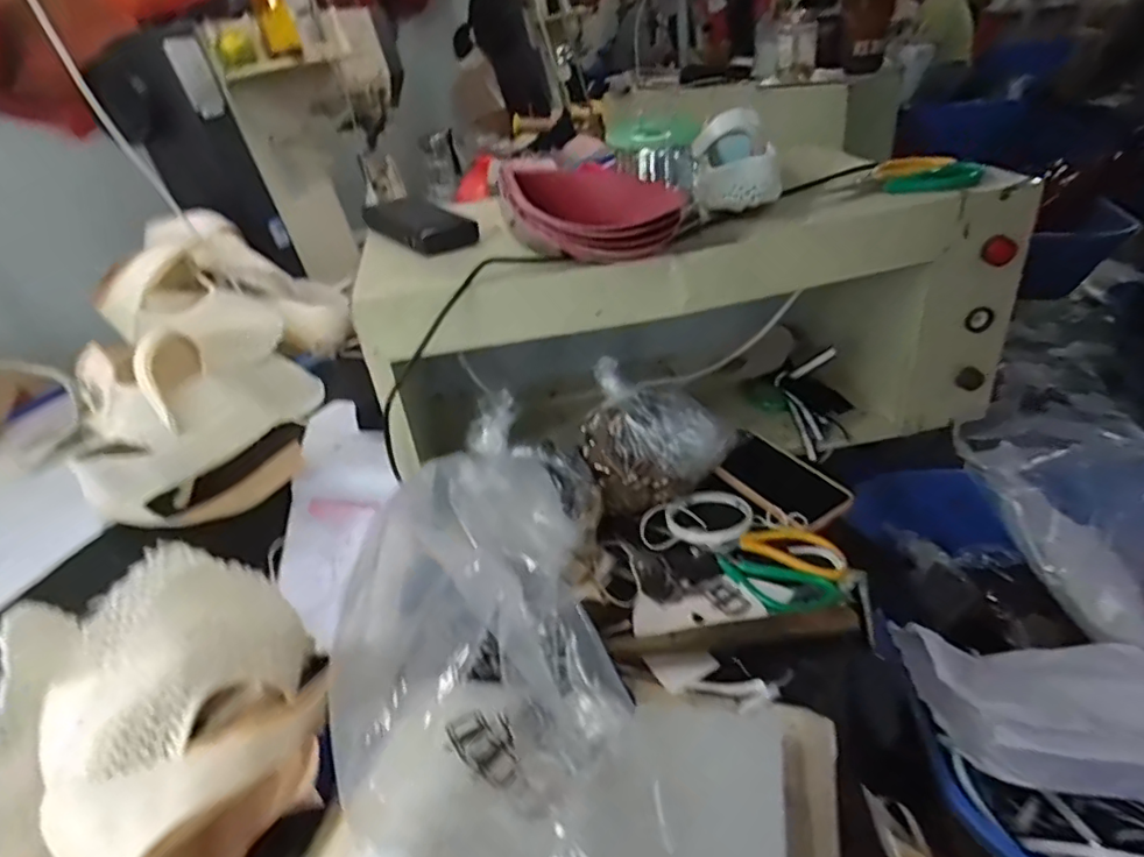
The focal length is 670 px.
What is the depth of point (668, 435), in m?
0.67
